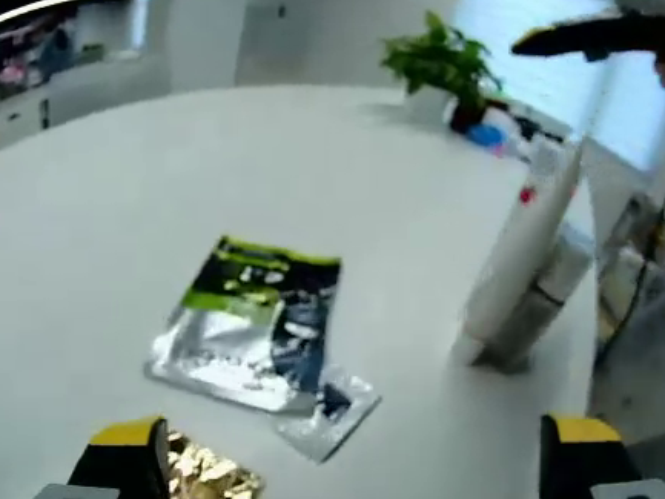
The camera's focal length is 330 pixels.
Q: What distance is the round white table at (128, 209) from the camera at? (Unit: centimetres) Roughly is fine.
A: 32 centimetres
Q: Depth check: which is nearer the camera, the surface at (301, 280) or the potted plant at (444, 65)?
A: The surface at (301, 280)
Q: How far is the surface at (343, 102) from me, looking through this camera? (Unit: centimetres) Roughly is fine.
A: 101 centimetres
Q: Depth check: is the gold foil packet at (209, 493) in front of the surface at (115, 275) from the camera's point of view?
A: Yes
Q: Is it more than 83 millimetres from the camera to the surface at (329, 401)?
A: Yes
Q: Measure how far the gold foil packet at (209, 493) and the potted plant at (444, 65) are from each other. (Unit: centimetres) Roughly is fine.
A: 103 centimetres
